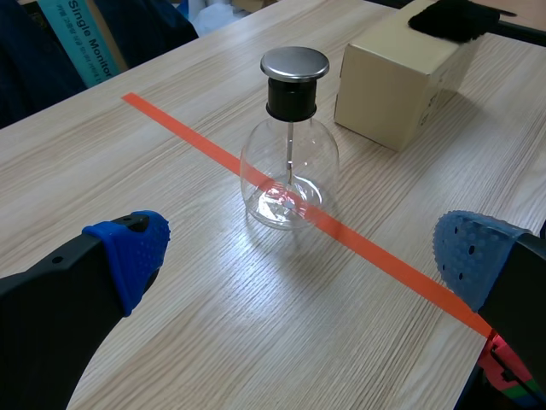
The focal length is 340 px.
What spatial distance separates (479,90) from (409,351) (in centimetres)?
41.1

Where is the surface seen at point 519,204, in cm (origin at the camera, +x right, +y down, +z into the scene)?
(25.5, -0.8, 34.7)

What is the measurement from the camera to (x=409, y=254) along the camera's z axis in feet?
1.023

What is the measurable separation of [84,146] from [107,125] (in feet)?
0.145

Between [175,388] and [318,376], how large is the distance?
10.6 cm

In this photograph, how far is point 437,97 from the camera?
1.304 feet

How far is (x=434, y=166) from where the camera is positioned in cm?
38.6

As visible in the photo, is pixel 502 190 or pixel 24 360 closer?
pixel 24 360

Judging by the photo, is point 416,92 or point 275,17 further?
point 275,17

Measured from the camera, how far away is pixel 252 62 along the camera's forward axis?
0.540m

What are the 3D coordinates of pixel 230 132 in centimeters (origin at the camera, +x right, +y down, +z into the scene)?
(-5.7, -10.1, 42.7)

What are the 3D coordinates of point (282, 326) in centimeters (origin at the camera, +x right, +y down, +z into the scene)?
(0.6, 9.3, 27.2)

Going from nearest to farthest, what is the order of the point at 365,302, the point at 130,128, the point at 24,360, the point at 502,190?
the point at 24,360
the point at 365,302
the point at 502,190
the point at 130,128

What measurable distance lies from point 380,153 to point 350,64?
0.107 m

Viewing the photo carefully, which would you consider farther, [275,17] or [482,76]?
[275,17]

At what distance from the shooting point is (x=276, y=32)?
2.009 feet

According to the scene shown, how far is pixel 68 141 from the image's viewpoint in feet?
1.393

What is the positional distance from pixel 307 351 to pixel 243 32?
0.573m

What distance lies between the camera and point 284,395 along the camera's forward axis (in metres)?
0.241

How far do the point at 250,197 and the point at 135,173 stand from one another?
0.159 metres

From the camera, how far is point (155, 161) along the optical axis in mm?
396

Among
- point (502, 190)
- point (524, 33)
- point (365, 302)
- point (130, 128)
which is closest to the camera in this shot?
point (365, 302)

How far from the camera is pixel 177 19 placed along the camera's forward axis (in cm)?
67.1
